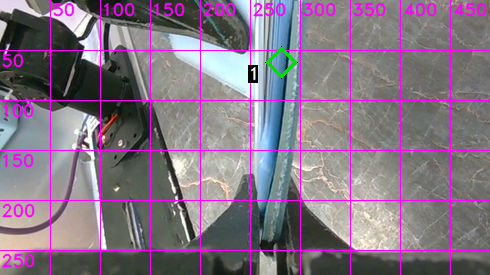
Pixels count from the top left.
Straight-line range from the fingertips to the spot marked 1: 6.9 centimetres.
